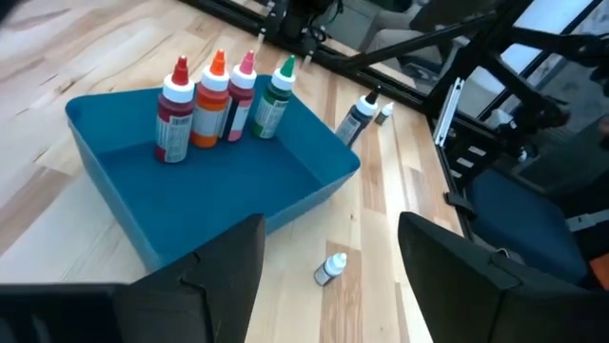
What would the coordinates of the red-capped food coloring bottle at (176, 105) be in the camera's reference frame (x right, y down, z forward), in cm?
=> (-12.4, -6.6, 29.3)
